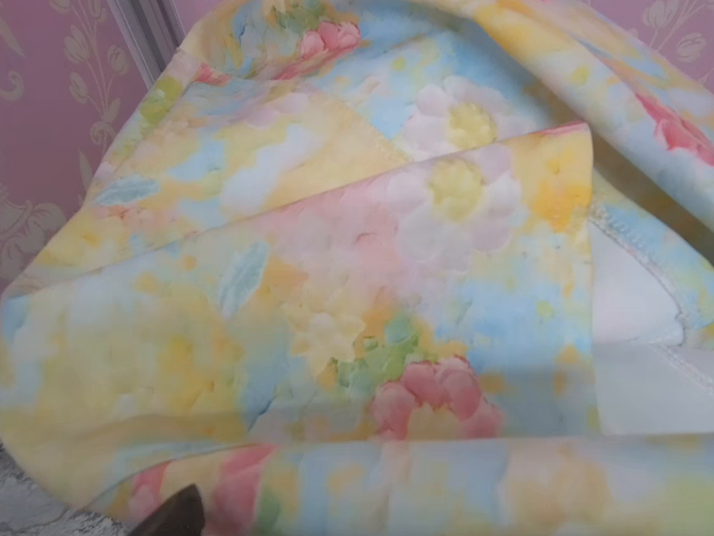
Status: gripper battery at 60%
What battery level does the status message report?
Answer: 60%
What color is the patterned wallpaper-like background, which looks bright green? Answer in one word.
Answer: Pink
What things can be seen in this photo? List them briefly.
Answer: Floral fabric, pink patterned background, dark gripper tip
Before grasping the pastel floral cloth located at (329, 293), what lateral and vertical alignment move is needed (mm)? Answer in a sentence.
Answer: Along its own axes, the gripper should go toward the pastel floral cloth located at (329, 293) by 25 mm to the left and 15 mm up.
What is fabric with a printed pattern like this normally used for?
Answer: It is normally used to make clothing or household items such as covers and linens.
